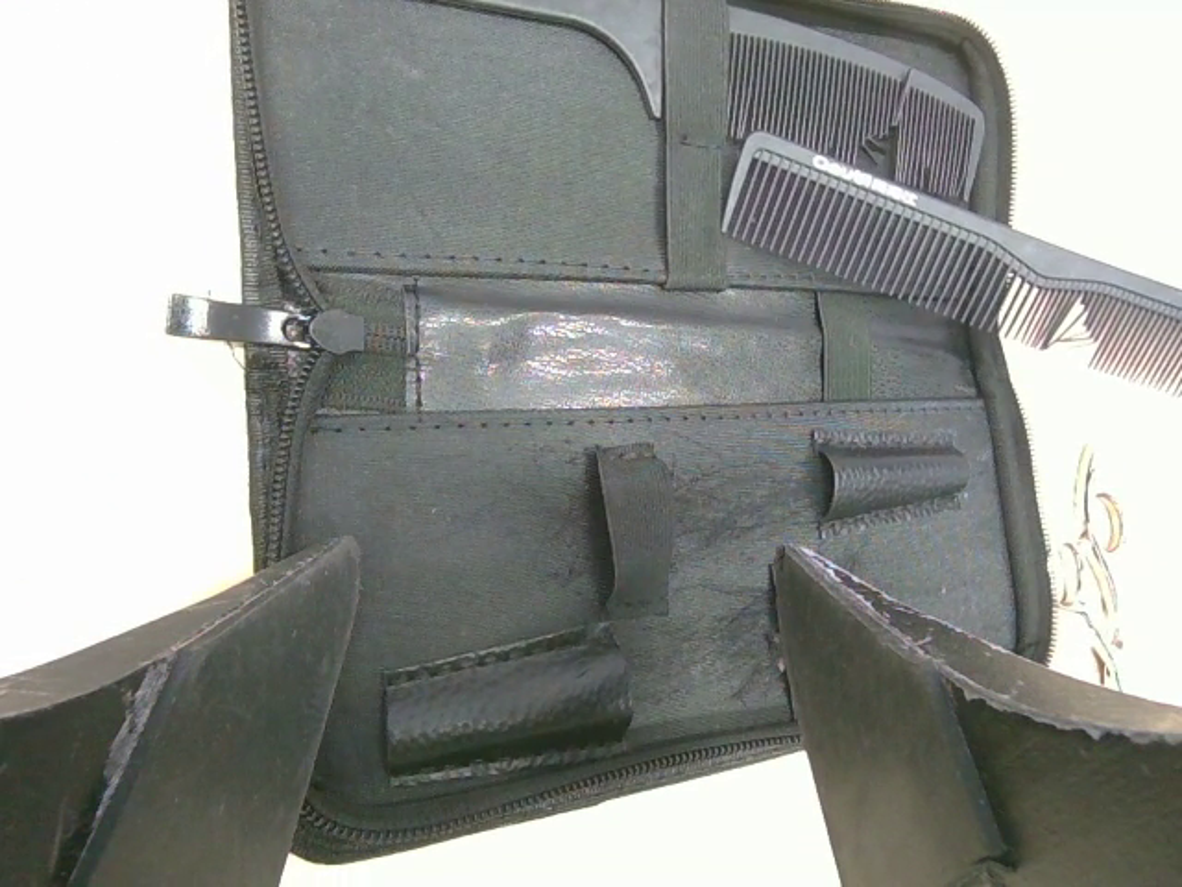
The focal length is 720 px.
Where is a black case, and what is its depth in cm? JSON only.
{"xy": [573, 457], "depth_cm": 17.1}
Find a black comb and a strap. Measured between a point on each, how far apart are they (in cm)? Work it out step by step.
Black comb: pixel (832, 217), depth ≈ 20.5 cm
Strap: pixel (695, 45), depth ≈ 18.6 cm
Difference in the image plane ≈ 5.7 cm
Depth difference = 20.5 - 18.6 = 1.9 cm
Distance = √(difference in the image plane² + depth difference²) = √(5.7² + 1.9²) = 6.0 cm
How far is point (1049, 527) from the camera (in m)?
0.25
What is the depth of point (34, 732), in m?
0.06
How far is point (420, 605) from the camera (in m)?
0.16
